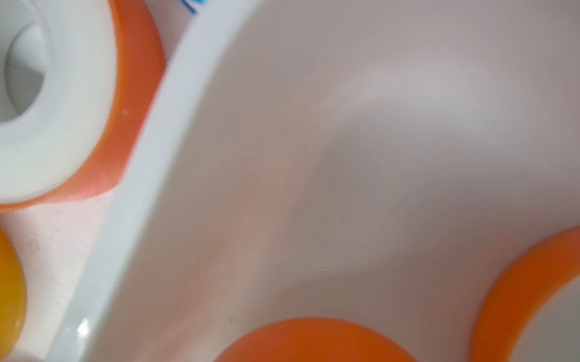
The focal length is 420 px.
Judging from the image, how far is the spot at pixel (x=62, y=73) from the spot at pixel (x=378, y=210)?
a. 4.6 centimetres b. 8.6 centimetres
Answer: b.
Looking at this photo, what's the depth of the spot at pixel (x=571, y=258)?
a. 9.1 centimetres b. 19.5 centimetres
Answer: a.
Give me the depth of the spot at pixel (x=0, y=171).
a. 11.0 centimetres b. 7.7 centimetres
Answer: a.
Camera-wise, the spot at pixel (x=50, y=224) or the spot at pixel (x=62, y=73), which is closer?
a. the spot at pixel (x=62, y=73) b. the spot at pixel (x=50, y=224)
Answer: a.
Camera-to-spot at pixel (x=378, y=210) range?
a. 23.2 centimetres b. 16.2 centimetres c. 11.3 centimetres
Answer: c.
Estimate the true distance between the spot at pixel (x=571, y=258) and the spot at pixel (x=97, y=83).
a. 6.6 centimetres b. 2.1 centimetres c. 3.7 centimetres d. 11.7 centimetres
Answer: d.
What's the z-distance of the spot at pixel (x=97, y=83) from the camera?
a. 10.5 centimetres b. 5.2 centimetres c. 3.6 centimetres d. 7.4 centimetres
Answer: a.
